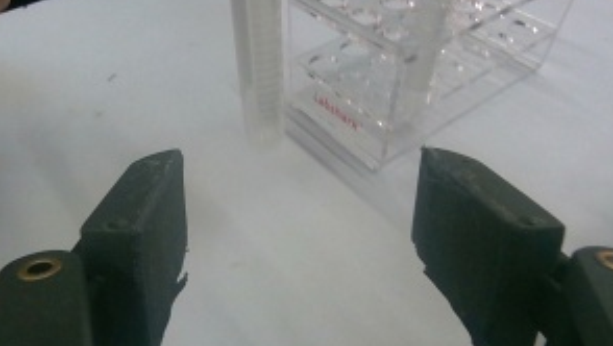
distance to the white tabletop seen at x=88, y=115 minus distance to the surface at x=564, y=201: 41 mm
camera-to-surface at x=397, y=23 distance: 227 mm
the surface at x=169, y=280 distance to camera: 87 mm
